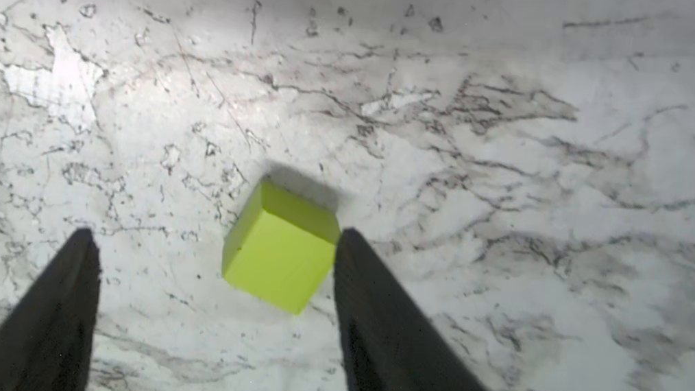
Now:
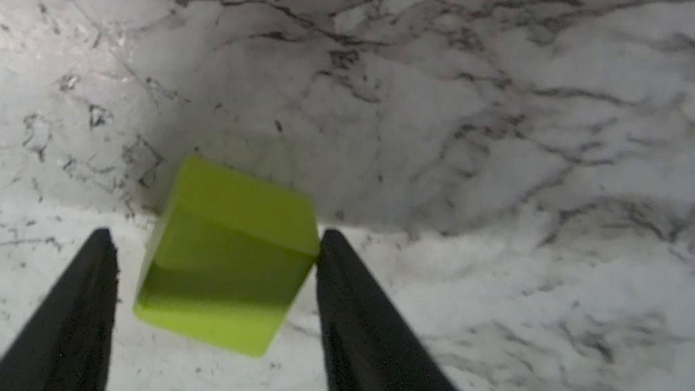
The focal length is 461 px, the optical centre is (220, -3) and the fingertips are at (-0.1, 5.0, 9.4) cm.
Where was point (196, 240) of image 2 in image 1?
[262, 235]
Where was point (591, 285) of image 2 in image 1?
[507, 292]
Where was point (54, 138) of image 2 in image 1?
[181, 160]
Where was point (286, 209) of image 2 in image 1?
[319, 221]
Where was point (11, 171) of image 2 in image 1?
[148, 179]
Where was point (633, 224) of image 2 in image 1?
[532, 252]
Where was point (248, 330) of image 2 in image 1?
[292, 295]
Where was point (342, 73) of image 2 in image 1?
[363, 139]
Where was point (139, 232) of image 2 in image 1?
[222, 229]
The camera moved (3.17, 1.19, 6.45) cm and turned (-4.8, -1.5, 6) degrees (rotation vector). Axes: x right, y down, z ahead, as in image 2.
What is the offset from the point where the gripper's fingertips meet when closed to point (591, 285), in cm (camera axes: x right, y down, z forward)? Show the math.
Same point in image 1: (507, 292)
Lens distortion: small, but non-square pixels can throw off triangulation
Depth ≈ 10.7 cm
Right of the camera ≈ 8.7 cm
Down from the camera ≈ 6.3 cm
Offset = (right, down, depth) - fingertips = (8.7, 6.3, 10.7) - (-0.1, 5.0, 9.4) = (8.8, 1.3, 1.3) cm
Is that point where the fingertips would close? no
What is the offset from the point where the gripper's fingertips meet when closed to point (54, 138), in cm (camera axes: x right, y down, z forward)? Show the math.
Same point in image 1: (181, 160)
Lens distortion: small
With the camera's turn undone = (181, 160) rotated by (4.8, 1.5, -6) degrees = (209, 120)
Shift in x = 209 - 54 = 155 px
Pixels from centre = 209 - 220 = -11 px
Depth = (focal length × move right - pixels from centre × move ahead) / shift = (461 × 3.17 - (-11) × 6.45) / 155 = (1461.37 - (-70.95)) / 155 = 1532.32 / 155 = 9.9 cm
Right of the camera ≈ -3.5 cm
Down from the camera ≈ 2.8 cm
Offset = (right, down, depth) - fingertips = (-3.5, 2.8, 9.9) - (-0.1, 5.0, 9.4) = (-3.4, -2.2, 0.5) cm
Is that point where the fingertips would close? maybe
